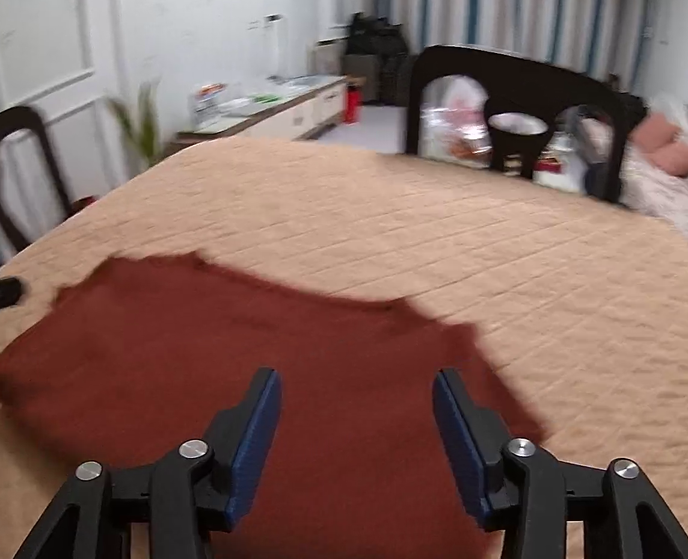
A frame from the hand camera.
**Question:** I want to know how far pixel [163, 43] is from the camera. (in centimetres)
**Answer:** 143cm

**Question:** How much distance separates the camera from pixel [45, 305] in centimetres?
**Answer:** 28cm

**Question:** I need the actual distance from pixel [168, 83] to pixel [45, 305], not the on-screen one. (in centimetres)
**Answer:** 178cm

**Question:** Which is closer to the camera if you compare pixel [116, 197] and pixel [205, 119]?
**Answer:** pixel [116, 197]

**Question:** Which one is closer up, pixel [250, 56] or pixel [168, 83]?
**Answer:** pixel [168, 83]

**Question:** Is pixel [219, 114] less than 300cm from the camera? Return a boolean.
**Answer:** true

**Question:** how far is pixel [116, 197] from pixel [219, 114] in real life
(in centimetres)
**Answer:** 161cm

